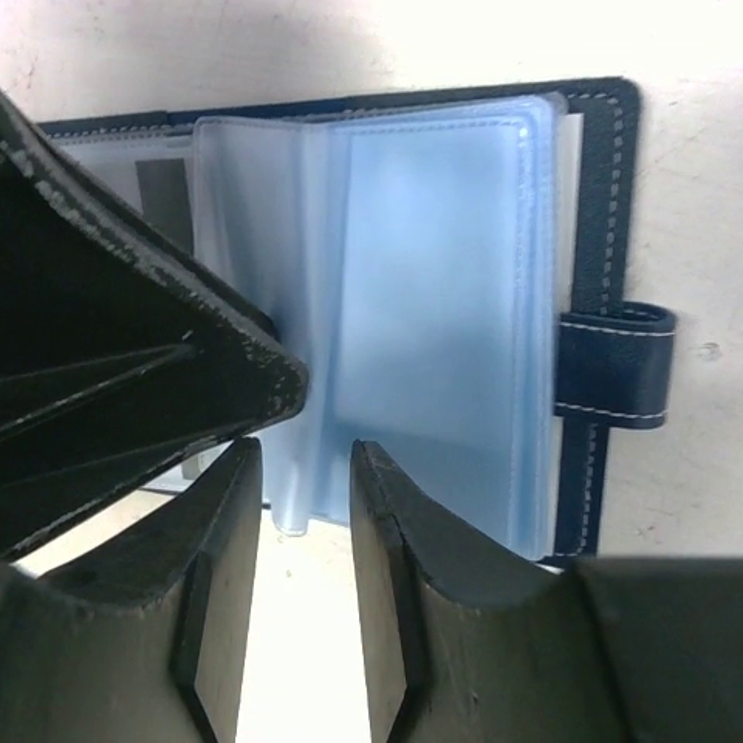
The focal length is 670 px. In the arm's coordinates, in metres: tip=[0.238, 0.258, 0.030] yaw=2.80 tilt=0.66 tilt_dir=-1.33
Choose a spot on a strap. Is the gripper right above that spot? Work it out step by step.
Strap: at (615, 347)
Going straight down, the gripper lands at: (329, 426)
Error right in the picture ~ 0.061 m
Error up in the picture ~ 0.027 m
Picture right, in the arm's axes = (cos(yaw), sin(yaw)) = (cos(2.80), sin(2.80)) = (-0.942, 0.335)
Picture up, in the arm's axes = (-sin(yaw), cos(yaw)) = (-0.335, -0.942)
Move = error right * picture right + error up * picture up = 0.061 * (-0.942, 0.335) + 0.027 * (-0.335, -0.942) = (-0.067, -0.005) m
Target = tip + move = (0.238, 0.258) + (-0.067, -0.005) = (0.171, 0.253) m
Distance to move = sqrt((-0.067)**2 + (-0.005)**2) = 0.067 m
Lined up (within 0.02 m)? 0.067 >= 0.02, so no
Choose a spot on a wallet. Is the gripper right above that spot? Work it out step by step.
Wallet: at (410, 217)
Going straight down, the gripper lands at: (329, 426)
Error right in the picture ~ 0.017 m
Error up in the picture ~ 0.050 m
Picture right, in the arm's axes = (cos(yaw), sin(yaw)) = (cos(2.80), sin(2.80)) = (-0.942, 0.335)
Picture up, in the arm's axes = (-sin(yaw), cos(yaw)) = (-0.335, -0.942)
Move = error right * picture right + error up * picture up = 0.017 * (-0.942, 0.335) + 0.050 * (-0.335, -0.942) = (-0.033, -0.041) m
Target = tip + move = (0.238, 0.258) + (-0.033, -0.041) = (0.205, 0.217) m
Distance to move = sqrt((-0.033)**2 + (-0.041)**2) = 0.053 m
Lined up (within 0.02 m)? 0.053 >= 0.02, so no
